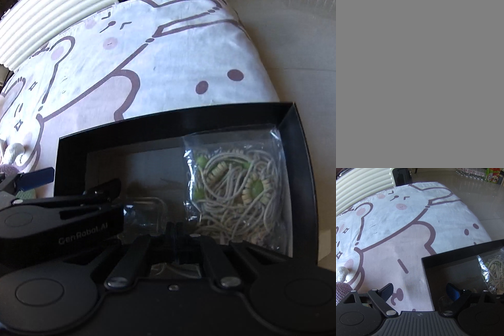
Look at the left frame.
Comparing how far the point at [154, 204] and the point at [208, 300] are from the camera, the nearer is the point at [208, 300].
In camera coordinates, the point at [171, 98] has a depth of 17.6 cm.
A string stretched from the point at [223, 222] to the point at [171, 98] would measure 12.3 cm.
The straight-line distance between the point at [111, 92] and the point at [246, 301] is 22.1 cm.
The distance between the camera and the point at [289, 164] comes out to 12.9 cm.
